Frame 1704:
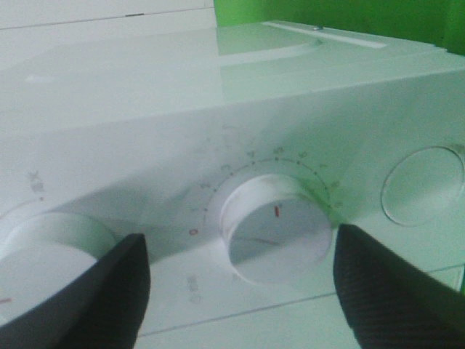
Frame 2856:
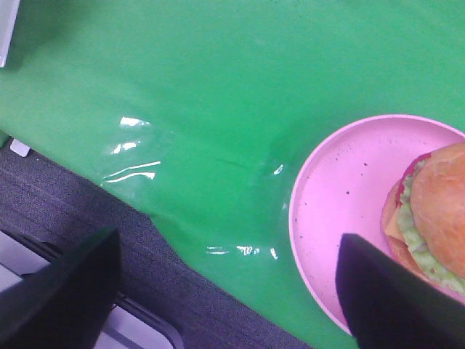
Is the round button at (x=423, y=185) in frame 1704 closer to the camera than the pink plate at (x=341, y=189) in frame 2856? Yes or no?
Yes
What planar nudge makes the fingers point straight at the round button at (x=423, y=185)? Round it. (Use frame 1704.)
Right by 7 centimeters, up by 1 centimeter
